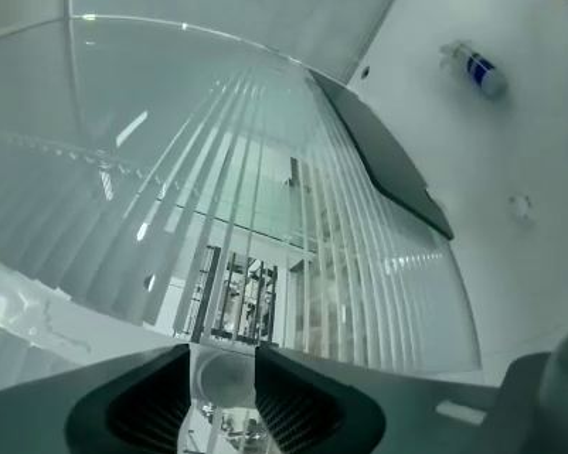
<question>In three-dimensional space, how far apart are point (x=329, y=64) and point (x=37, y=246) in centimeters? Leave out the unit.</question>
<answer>128.5</answer>
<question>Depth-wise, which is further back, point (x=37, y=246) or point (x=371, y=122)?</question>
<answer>point (x=371, y=122)</answer>
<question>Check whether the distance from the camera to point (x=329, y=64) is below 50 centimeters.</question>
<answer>no</answer>
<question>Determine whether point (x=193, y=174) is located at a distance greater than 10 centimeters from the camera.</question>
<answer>yes</answer>
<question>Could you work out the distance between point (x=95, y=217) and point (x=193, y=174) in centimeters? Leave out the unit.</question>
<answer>11.9</answer>
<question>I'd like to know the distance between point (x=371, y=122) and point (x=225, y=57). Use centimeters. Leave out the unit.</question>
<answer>51.1</answer>
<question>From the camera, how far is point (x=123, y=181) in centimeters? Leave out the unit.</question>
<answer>18.0</answer>
